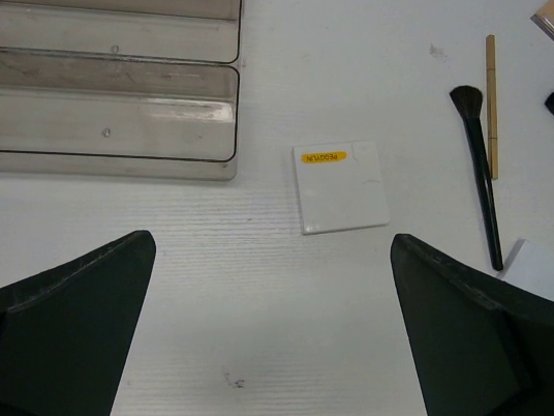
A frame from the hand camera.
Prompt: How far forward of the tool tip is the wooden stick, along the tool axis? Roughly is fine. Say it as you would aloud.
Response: ten inches

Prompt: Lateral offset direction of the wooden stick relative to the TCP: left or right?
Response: right

